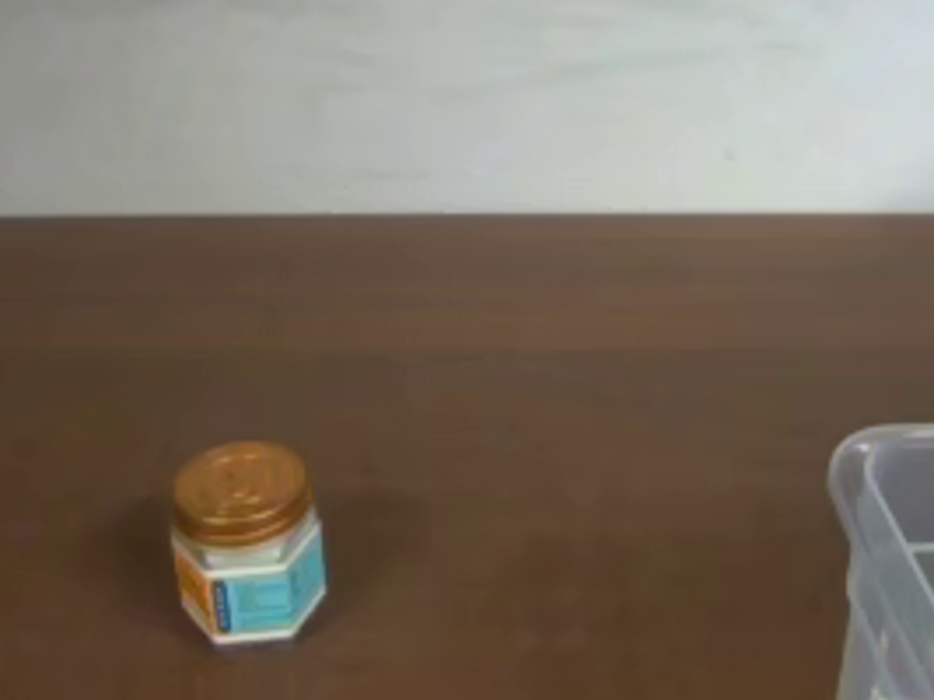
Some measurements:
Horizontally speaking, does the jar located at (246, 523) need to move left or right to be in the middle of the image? right
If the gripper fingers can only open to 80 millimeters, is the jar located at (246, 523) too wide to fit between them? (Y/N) N
